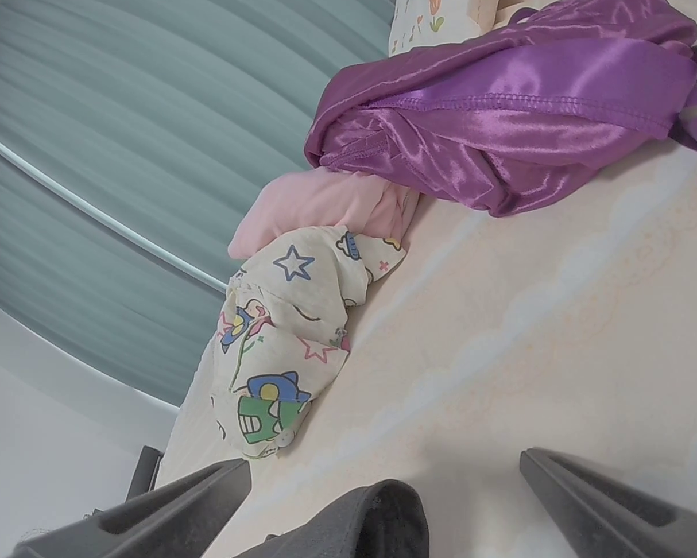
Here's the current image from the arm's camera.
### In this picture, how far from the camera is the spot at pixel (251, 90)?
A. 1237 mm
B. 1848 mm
A

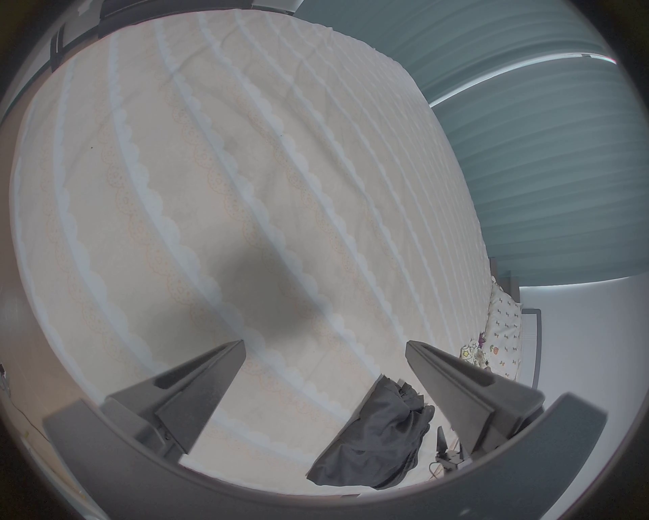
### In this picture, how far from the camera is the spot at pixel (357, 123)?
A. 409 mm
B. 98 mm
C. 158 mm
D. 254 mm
D

